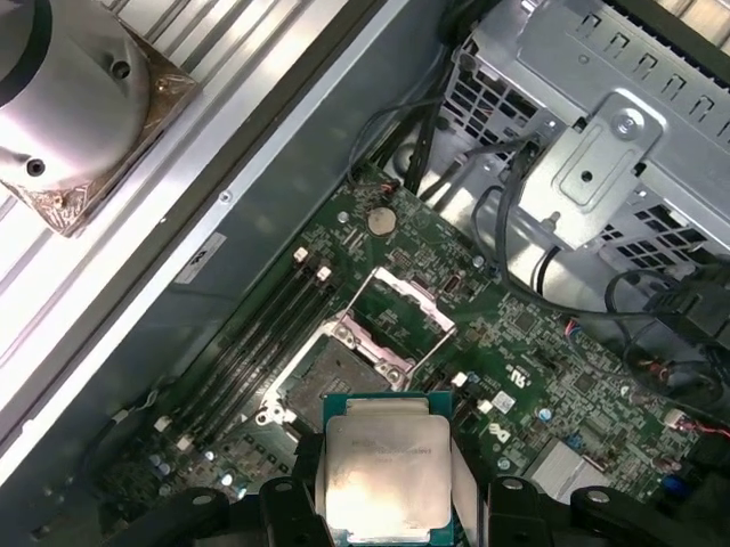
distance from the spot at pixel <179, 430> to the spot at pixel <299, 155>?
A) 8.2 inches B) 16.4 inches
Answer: A)
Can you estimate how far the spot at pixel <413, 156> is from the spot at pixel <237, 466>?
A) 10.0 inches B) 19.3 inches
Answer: A)
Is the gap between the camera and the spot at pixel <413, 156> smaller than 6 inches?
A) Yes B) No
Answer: B)
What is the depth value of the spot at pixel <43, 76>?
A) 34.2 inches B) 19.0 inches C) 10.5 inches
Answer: C)
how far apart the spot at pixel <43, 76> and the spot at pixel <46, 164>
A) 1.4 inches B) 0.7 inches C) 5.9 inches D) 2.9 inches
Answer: D)
